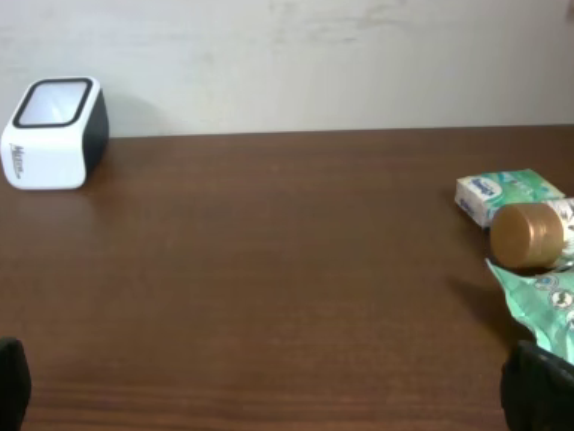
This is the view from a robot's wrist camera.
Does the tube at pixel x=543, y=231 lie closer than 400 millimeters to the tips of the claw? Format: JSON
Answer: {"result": true}
